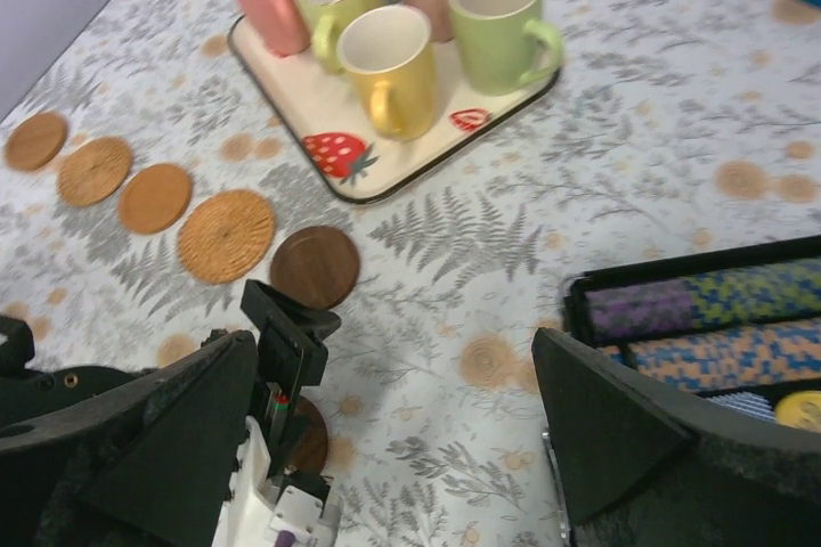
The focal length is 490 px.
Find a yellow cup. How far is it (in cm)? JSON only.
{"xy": [400, 76], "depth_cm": 41.2}
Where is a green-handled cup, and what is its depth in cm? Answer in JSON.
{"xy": [504, 34], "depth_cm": 41.8}
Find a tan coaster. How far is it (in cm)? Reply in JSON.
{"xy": [226, 234], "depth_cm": 50.2}
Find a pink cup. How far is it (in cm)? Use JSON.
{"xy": [269, 23], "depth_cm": 53.6}
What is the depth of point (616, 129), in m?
0.459
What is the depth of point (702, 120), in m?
0.444
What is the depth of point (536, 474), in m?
0.359
